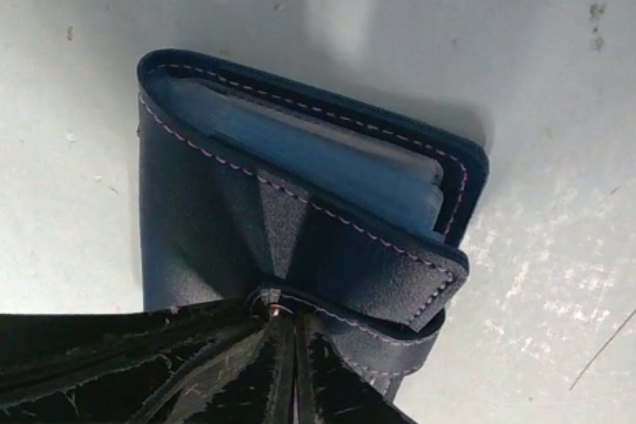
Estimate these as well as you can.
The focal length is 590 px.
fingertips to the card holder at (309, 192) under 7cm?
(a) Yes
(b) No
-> a
